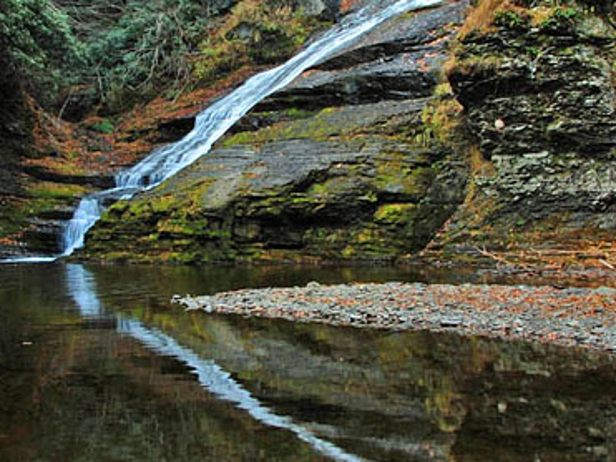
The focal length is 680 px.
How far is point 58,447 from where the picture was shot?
12.8ft

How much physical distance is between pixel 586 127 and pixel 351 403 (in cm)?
1117

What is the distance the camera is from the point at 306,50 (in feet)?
71.5

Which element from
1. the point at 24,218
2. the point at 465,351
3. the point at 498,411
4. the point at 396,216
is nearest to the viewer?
the point at 498,411

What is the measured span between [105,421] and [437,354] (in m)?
3.21

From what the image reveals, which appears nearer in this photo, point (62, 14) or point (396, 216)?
point (396, 216)

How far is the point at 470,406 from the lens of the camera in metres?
4.92

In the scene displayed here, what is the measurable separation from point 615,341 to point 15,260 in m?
14.3

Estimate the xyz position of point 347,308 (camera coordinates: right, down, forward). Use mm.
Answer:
(479, 947, 8693)

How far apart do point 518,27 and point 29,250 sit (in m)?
13.0

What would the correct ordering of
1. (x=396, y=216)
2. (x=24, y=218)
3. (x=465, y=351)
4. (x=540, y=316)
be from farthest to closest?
1. (x=24, y=218)
2. (x=396, y=216)
3. (x=540, y=316)
4. (x=465, y=351)

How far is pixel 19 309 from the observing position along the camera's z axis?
9.15 metres

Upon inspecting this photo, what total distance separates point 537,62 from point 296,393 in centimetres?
1164

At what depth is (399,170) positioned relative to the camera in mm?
15381

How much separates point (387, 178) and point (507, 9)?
14.8 ft

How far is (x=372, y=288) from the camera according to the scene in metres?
10.1

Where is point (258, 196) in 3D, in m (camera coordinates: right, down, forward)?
(-1.13, -0.78, 15.40)

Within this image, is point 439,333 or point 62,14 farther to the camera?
point 62,14

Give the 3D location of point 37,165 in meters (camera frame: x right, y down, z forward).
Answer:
(-8.08, -1.95, 19.65)

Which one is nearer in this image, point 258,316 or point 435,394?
point 435,394

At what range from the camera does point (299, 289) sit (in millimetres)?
10235

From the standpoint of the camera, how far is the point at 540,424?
14.9ft

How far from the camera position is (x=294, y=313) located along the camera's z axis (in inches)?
341
